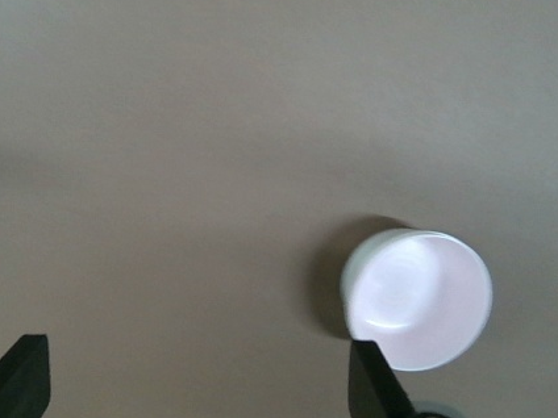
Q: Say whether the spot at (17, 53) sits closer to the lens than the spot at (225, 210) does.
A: yes
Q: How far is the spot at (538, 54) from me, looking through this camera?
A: roughly 447 mm
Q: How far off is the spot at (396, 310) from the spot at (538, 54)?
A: roughly 251 mm
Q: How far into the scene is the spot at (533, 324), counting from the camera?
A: roughly 513 mm
